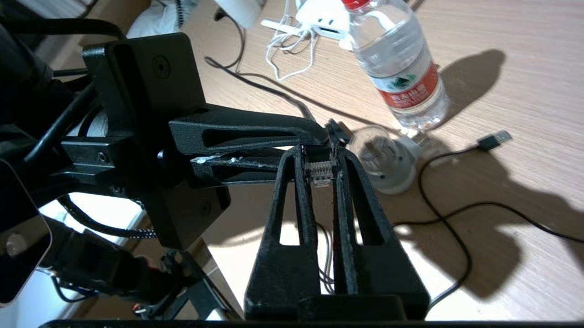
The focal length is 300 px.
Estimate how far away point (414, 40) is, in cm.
26.3
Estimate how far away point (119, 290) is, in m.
0.556
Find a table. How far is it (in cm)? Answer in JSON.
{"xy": [502, 82], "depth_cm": 33.2}
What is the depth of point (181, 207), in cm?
16.9
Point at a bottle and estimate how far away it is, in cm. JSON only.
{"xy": [397, 69], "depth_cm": 28.2}
